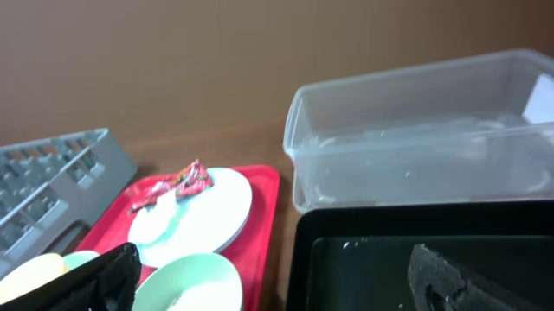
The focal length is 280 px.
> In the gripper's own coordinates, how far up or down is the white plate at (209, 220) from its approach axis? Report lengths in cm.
It's 18 cm down in the gripper's frame.
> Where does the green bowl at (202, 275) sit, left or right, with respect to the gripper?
That's left.
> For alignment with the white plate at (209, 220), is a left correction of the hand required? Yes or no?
yes
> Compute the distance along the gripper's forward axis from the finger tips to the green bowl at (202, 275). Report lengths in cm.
Close to 15 cm.
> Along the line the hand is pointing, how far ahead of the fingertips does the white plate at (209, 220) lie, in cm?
Around 25 cm forward.
